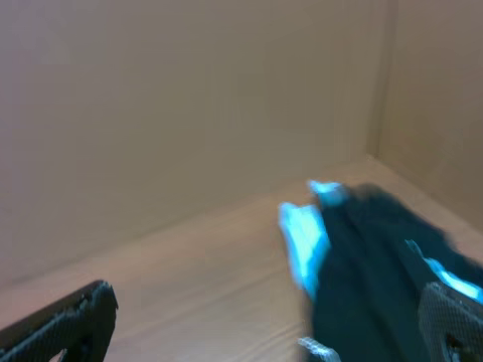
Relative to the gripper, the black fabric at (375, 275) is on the right.
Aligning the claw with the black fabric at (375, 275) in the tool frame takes 5.8 inches right and 9.2 inches down.
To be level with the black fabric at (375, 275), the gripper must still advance 11.1 inches.
